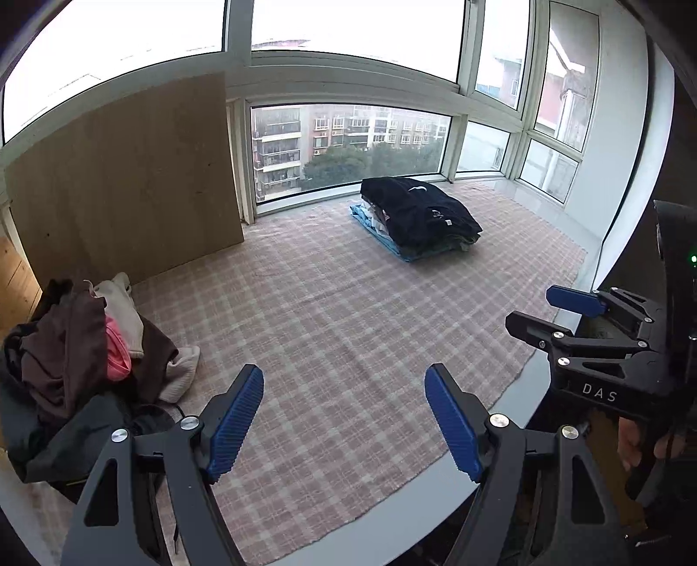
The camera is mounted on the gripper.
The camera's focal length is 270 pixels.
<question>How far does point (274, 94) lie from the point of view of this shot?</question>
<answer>About 49.8 centimetres from the camera.</answer>
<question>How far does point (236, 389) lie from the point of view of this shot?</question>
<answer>About 10.1 centimetres from the camera.</answer>
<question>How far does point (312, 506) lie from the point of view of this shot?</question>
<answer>About 25.4 centimetres from the camera.</answer>
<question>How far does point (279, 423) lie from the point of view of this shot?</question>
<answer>About 33.1 centimetres from the camera.</answer>
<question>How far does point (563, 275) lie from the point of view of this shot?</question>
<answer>About 64.9 centimetres from the camera.</answer>
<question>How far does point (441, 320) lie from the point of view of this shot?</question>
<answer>About 48.4 centimetres from the camera.</answer>
